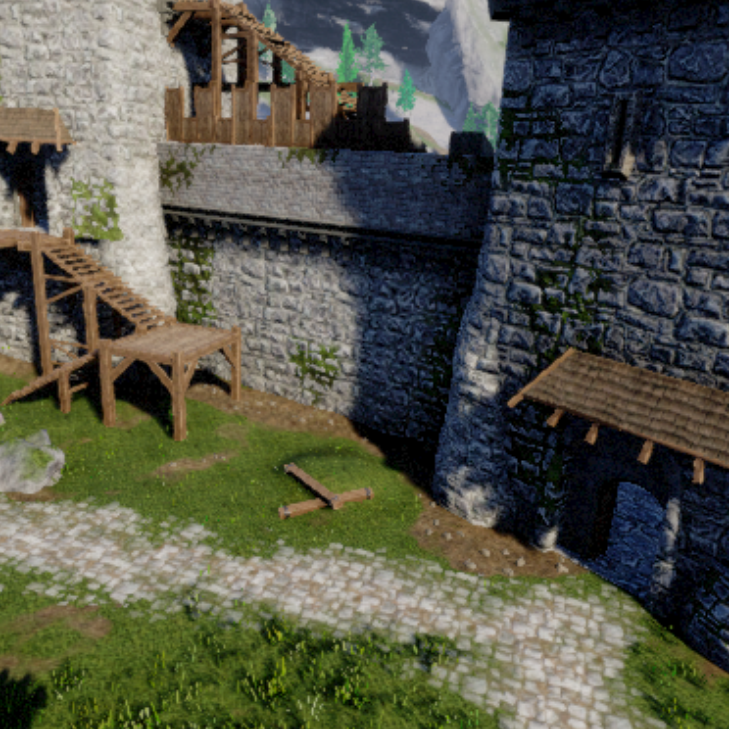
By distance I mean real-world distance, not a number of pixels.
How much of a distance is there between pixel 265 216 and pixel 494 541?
14540mm

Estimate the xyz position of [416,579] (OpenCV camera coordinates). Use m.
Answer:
(1.35, 5.44, 16.00)

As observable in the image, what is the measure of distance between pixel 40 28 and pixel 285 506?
20671 mm

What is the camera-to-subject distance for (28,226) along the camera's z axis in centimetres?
2838

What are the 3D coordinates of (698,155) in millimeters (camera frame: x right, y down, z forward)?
(7087, -4428, 12980)

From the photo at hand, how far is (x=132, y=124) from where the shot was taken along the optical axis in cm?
2505

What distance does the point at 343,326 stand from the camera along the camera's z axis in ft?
78.3

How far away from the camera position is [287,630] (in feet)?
45.2

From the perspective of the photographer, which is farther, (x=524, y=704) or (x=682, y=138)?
(x=682, y=138)

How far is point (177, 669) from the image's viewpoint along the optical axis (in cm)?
1287

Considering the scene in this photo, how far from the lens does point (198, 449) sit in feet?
72.5

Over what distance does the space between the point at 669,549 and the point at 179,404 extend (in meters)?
15.7

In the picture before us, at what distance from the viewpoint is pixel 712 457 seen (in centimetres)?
1293

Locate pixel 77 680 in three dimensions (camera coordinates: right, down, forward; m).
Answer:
(-5.57, 6.15, 12.49)

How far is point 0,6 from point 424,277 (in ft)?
64.7

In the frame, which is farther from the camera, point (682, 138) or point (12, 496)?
point (12, 496)

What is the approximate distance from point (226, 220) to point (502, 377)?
13707mm

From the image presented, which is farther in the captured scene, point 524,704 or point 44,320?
point 44,320

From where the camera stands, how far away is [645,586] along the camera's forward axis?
633 inches

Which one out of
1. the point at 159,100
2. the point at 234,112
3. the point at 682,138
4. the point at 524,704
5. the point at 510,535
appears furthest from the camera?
the point at 159,100

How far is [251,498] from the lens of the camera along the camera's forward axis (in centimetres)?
1945

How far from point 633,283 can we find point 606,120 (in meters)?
3.84

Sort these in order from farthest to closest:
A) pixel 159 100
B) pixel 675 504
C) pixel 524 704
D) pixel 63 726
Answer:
pixel 159 100 → pixel 675 504 → pixel 524 704 → pixel 63 726
